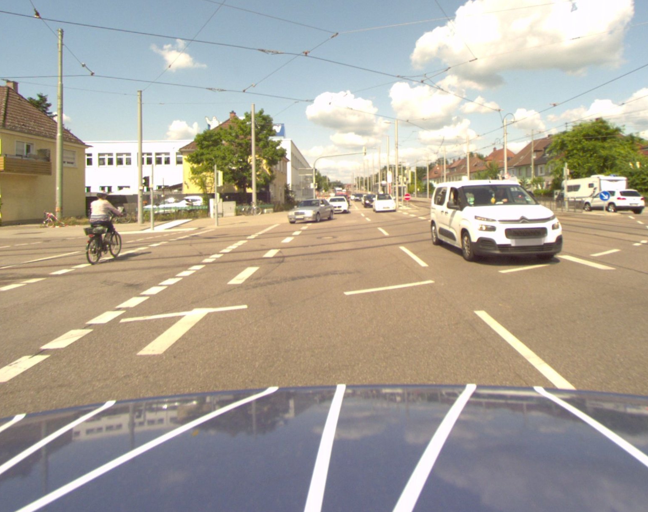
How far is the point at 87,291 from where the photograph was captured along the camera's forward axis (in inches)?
294

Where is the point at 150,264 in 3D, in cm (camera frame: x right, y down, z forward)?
(-443, 15, 1028)

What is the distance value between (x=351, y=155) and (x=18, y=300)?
31.3m

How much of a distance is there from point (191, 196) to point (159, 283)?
102ft

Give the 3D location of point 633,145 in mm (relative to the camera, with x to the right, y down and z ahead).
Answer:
(37897, -13378, 43646)

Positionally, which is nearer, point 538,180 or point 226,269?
point 226,269

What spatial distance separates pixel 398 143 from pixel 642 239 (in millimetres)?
27292

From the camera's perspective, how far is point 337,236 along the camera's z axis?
48.9ft

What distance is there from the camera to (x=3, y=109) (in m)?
26.4

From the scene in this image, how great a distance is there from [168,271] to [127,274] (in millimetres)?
814

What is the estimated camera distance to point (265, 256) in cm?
1068

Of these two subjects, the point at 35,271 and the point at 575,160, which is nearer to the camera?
the point at 35,271

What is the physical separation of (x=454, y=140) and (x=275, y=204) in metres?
16.3

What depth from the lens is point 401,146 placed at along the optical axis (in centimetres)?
3715

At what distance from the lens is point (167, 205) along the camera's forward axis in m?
31.0

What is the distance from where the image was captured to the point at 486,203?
9.89 meters

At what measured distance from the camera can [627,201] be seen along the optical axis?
22.9 m

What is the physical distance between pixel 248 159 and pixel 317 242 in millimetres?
22496

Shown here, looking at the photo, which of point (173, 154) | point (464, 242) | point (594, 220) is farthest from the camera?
point (173, 154)

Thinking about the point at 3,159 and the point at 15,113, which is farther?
the point at 15,113

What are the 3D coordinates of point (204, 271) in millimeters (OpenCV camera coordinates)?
(-2680, 294, 8999)

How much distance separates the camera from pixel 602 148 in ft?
132

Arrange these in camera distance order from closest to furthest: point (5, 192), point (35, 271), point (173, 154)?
point (35, 271)
point (5, 192)
point (173, 154)
